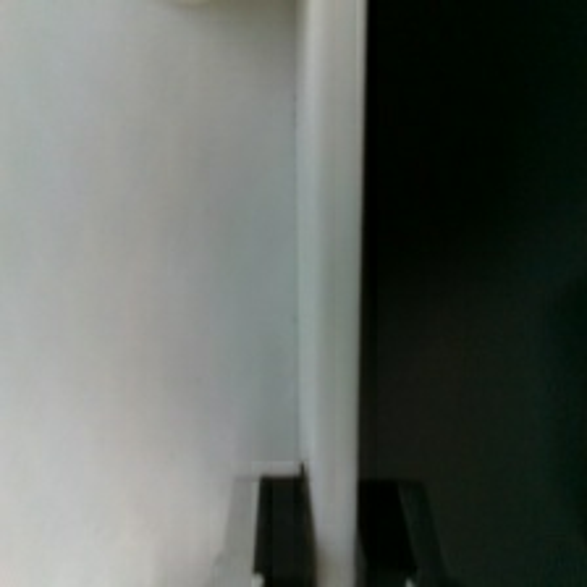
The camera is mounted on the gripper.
<question>Check whether the distance from the camera to the surface at <423, 268> is below 49mm. (yes/no)</question>
<answer>No</answer>
<question>Check whether the distance from the camera to the surface at <402, 294> is below 45mm. (yes/no)</question>
<answer>No</answer>
<question>Check whether the distance from the camera to the surface at <541, 265> is below 46mm. (yes/no)</question>
<answer>No</answer>
<question>Check whether the distance from the camera to the surface at <470, 509> is below 83mm. (yes/no)</question>
<answer>No</answer>
<question>Check whether the distance from the camera to the surface at <446, 504> is below 50mm. (yes/no)</question>
<answer>No</answer>
